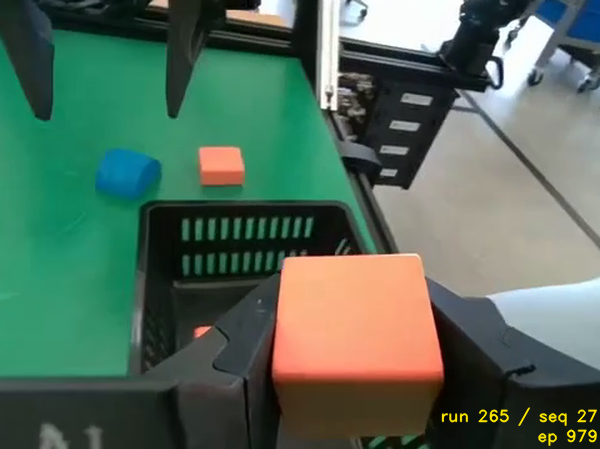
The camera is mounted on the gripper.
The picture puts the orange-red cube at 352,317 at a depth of 77 mm.
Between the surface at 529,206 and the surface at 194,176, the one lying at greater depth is the surface at 529,206.
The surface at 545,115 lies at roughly 2709 mm from the camera.
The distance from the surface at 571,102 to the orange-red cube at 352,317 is 3700 mm.
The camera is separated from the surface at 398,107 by 570 mm.
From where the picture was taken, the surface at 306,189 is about 327 mm away.
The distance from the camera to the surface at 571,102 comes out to 3009 mm.
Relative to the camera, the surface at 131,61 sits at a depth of 431 mm.
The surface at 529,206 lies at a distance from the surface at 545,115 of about 1235 mm.
